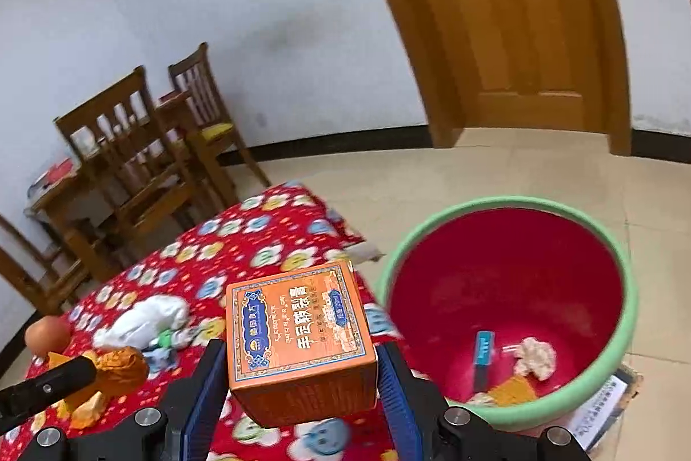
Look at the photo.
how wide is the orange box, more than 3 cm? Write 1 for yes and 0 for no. 1
